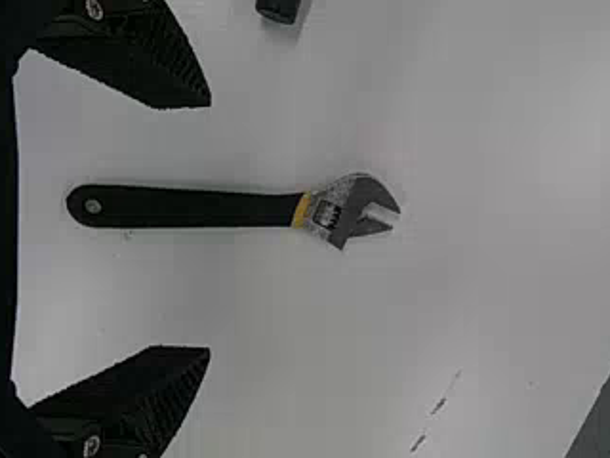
Rotate the picture 90 degrees clockwise: which edge, top or bottom, is the handle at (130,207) now closer to? Answer in JSON. -> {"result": "top"}
Swinging the camera left or right would put the handle farther from the centre of view. Which is it? Answer in JSON. -> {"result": "right"}
